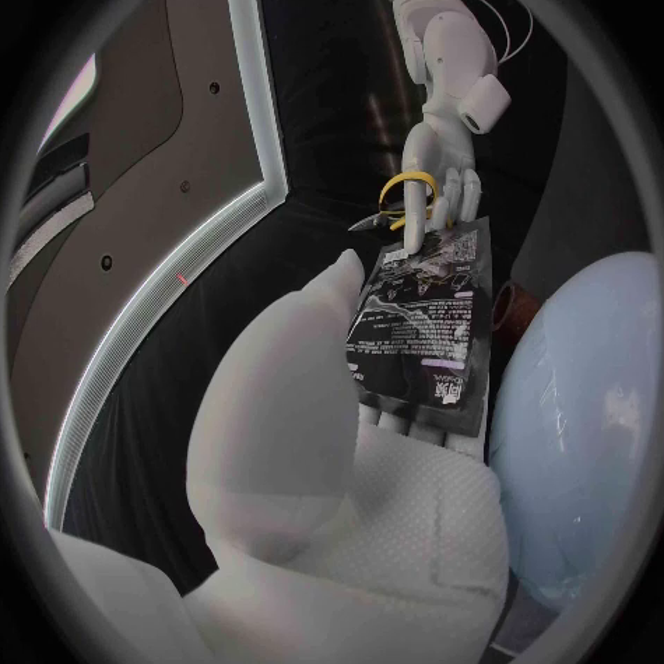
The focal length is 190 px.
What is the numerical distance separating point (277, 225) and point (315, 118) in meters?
0.645

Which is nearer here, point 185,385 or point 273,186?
point 185,385

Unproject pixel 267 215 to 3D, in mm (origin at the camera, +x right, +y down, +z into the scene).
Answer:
(-507, -731, 1343)

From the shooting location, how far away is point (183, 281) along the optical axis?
1018 millimetres

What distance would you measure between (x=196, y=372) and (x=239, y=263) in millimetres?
605

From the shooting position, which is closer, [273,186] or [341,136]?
[341,136]

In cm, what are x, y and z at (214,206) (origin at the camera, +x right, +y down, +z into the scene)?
(-77.5, -66.3, 101.2)

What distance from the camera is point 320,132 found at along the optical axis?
37.66 inches

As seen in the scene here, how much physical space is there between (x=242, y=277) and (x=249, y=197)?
22.21 inches

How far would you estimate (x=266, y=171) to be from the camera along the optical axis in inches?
45.99

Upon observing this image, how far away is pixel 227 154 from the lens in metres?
0.917

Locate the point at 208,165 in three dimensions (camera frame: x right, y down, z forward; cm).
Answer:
(-76.8, -82.8, 86.6)

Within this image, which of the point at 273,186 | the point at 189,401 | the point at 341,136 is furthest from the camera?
the point at 273,186

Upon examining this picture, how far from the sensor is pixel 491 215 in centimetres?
73.3

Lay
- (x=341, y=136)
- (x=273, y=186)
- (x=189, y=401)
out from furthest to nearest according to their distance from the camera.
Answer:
1. (x=273, y=186)
2. (x=341, y=136)
3. (x=189, y=401)

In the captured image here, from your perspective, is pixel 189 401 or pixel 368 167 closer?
pixel 189 401

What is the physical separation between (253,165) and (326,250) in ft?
2.562

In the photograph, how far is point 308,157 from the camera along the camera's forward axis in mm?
1122

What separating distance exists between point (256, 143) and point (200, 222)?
0.579m

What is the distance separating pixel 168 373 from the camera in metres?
0.753

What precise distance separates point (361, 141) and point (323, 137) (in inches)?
10.14

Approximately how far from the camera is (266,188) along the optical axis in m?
1.246

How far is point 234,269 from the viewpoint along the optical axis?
106.8 centimetres
